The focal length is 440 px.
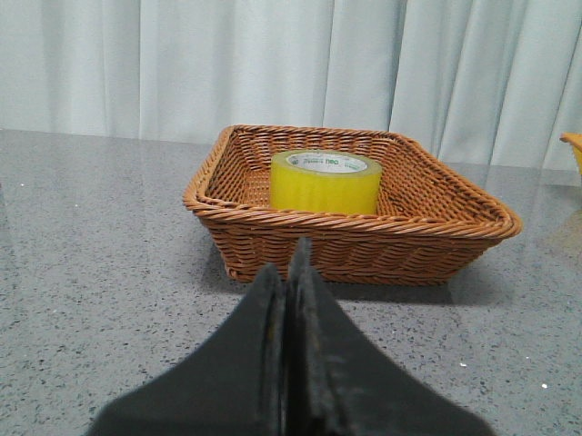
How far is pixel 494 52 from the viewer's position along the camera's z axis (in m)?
0.743

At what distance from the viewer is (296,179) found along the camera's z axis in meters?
0.408

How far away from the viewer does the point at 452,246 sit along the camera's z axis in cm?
30.5

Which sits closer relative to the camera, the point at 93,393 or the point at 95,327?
the point at 93,393

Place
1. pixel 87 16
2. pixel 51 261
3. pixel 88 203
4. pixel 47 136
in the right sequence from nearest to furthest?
pixel 51 261 < pixel 88 203 < pixel 87 16 < pixel 47 136

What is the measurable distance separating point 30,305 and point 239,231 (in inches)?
5.59

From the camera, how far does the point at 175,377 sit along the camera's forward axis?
67mm

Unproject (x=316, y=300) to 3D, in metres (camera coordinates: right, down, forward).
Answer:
(0.005, 0.022, 0.096)

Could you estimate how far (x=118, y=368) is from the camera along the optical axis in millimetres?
241

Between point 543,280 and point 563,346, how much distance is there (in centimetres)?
9.9

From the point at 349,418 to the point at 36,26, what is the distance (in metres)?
0.831

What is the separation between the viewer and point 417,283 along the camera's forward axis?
347mm

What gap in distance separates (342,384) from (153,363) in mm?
208

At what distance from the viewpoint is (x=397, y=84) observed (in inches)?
29.20

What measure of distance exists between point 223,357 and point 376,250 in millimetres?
245

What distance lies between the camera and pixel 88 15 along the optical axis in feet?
2.322

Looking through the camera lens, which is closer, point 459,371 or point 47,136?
point 459,371

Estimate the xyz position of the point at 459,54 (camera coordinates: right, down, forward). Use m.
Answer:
(0.276, -0.236, 0.740)

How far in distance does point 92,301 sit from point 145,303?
35 mm

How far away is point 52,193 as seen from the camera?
49.3cm

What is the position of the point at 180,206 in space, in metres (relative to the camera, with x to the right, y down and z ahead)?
(-0.121, 0.010, 0.483)

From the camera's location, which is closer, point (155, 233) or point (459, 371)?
point (459, 371)

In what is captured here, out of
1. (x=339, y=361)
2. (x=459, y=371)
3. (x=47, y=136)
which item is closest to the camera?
(x=339, y=361)
